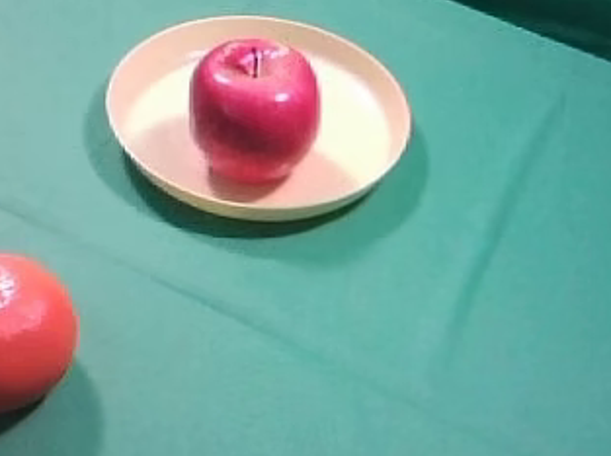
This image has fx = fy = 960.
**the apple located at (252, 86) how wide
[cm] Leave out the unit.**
7

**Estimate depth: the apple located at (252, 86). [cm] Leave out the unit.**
52

